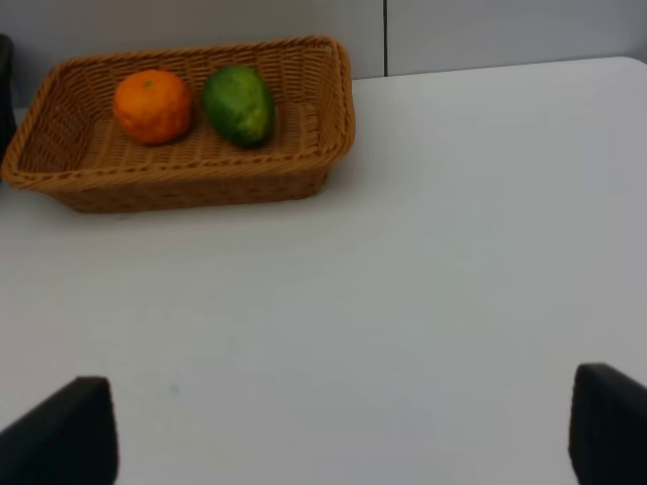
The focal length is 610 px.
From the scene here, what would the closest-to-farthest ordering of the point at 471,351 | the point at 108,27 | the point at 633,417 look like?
the point at 633,417 → the point at 471,351 → the point at 108,27

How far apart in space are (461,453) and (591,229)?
8.79 inches

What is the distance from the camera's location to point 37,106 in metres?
0.555

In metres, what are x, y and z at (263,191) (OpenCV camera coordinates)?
(-0.049, -0.047, 0.515)

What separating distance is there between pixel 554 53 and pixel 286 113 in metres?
0.292

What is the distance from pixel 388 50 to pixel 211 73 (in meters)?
0.185

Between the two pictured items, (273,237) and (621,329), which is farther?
(273,237)

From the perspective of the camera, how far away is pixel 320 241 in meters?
0.501

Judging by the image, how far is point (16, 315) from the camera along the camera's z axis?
1.549 feet

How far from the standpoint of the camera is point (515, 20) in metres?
0.624

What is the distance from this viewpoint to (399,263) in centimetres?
47.7

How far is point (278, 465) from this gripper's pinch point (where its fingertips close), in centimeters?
27.0

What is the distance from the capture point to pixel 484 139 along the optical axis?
57.5 centimetres

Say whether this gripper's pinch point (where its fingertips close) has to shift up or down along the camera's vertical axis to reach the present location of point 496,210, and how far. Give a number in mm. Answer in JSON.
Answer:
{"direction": "up", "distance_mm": 61}

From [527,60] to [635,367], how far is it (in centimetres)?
38.1

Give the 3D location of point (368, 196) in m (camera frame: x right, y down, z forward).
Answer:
(0.042, -0.044, 0.534)

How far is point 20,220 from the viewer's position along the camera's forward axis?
0.550m

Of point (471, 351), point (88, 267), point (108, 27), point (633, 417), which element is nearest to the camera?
point (633, 417)

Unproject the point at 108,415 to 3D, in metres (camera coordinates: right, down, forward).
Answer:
(-0.040, 0.032, 0.117)

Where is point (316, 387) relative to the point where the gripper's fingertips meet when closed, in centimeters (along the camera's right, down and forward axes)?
(-0.8, 6.3, 28.5)

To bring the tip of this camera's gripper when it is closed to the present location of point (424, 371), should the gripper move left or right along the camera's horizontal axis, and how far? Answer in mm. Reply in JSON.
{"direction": "right", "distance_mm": 64}

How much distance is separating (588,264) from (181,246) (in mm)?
322

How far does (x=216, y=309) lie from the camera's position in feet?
1.508

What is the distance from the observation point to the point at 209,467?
372 millimetres

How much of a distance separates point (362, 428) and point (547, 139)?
1.104ft

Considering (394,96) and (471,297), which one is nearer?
(471,297)
